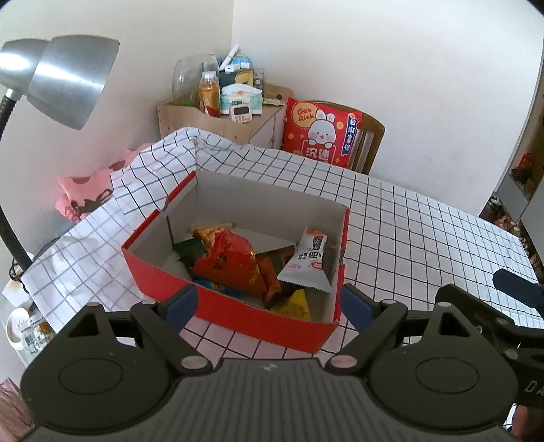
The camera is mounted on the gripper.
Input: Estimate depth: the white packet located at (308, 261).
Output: It's roughly 346 mm from the lens.
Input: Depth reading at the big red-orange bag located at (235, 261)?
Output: It's 317 mm away.
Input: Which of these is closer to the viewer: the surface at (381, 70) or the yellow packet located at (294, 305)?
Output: Going with the yellow packet located at (294, 305).
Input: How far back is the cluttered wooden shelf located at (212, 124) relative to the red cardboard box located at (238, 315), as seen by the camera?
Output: 437 mm more distance.
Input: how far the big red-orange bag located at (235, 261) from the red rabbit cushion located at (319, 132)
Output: Around 935 mm.
